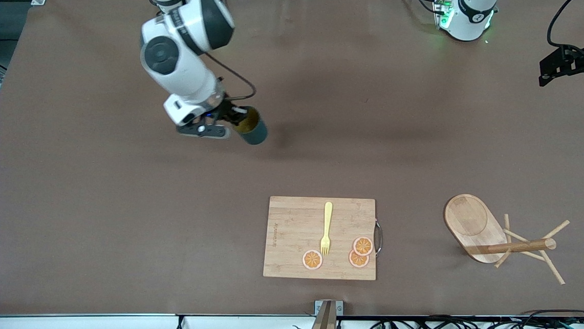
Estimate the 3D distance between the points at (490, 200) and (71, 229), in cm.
131.6
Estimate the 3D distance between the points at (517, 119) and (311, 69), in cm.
74.1
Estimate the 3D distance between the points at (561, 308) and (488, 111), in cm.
62.5
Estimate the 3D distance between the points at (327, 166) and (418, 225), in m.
0.34
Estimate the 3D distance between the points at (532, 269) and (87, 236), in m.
1.35
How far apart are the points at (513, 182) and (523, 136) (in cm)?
17.6
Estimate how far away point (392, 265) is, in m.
1.00
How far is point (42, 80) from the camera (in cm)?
124.1
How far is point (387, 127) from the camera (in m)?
1.16
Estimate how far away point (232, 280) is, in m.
0.99
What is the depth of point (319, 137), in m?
1.15
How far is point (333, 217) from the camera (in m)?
1.03
